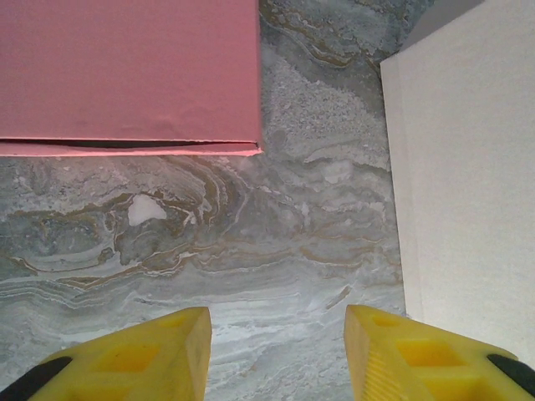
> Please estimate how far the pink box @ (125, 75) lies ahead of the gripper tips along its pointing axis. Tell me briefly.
10.5 centimeters ahead.
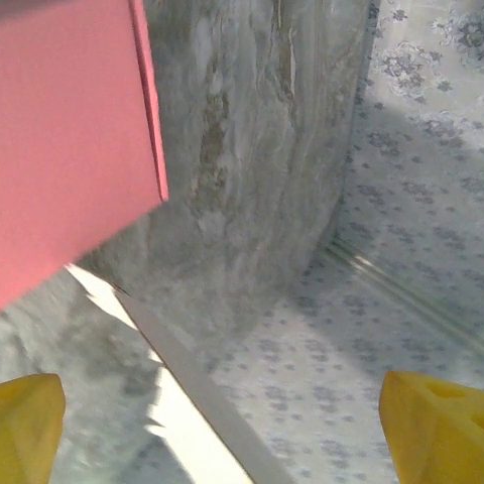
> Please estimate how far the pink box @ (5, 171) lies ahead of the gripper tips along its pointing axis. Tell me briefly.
9.3 centimeters ahead.
